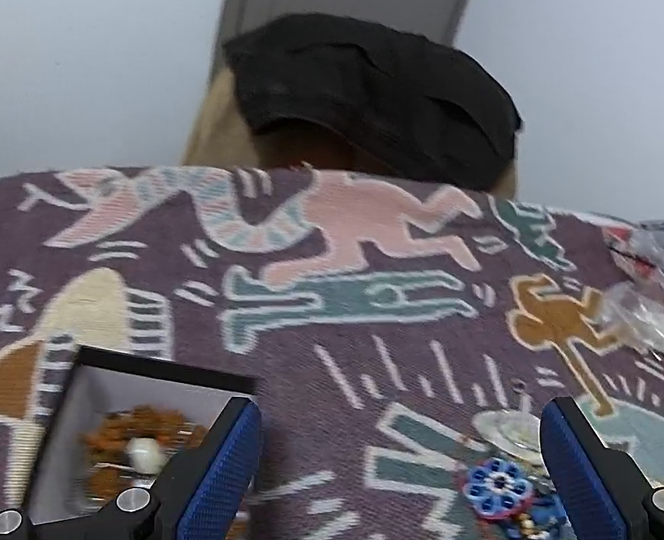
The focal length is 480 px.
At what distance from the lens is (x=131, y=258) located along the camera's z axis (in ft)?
1.254

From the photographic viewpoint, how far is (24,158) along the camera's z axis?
1.488 meters

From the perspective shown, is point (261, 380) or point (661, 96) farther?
point (661, 96)

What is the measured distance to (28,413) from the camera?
0.803 feet

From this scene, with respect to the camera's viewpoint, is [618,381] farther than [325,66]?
No

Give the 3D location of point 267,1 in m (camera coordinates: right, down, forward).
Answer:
(-0.246, -0.901, 1.419)

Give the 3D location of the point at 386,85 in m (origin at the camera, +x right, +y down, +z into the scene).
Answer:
(0.077, -0.277, 0.675)

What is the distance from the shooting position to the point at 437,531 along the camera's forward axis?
9.53 inches

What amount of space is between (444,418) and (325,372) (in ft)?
0.293

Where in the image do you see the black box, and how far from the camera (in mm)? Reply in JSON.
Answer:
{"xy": [62, 449], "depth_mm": 199}

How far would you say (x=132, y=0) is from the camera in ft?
4.223

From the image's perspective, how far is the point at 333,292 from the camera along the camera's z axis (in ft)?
1.316

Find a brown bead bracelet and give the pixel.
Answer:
(124,436)

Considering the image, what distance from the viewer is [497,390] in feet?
1.131

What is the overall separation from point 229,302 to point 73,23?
1468mm

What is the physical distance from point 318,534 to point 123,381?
0.134m

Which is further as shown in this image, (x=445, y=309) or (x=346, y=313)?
(x=445, y=309)

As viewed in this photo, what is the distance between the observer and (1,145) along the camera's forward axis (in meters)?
1.418

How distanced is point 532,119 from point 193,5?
115.9 centimetres
